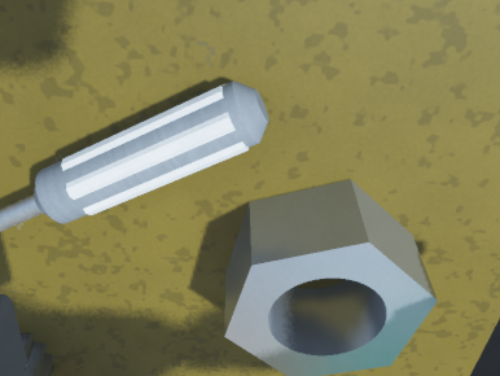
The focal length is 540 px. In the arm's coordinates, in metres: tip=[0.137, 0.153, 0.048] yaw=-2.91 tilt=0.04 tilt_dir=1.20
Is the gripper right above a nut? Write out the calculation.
Nut: pixel (338, 312)
Where the gripper would land: (251, 296)
Gap right in the image ≈ 0.022 m
Gap up in the image ≈ -0.015 m
Image right, in the arm's axes = (cos(yaw), sin(yaw)) = (cos(-2.91), sin(-2.91)) = (-0.973, -0.230)
Image up, in the arm's axes = (-sin(yaw), cos(yaw)) = (0.230, -0.973)
Move = gap right × image right + gap up × image up = 0.022 × (-0.973, -0.230) + (-0.015) × (0.230, -0.973) = (-0.025, 0.010) m
New position = tip + move = (0.137, 0.153) + (-0.025, 0.010) = (0.112, 0.163) m
Length of the move = √((-0.025)² + 0.010²) = 0.027 m
Lined up (within 0.02 m)? 0.027 ≥ 0.02, so no
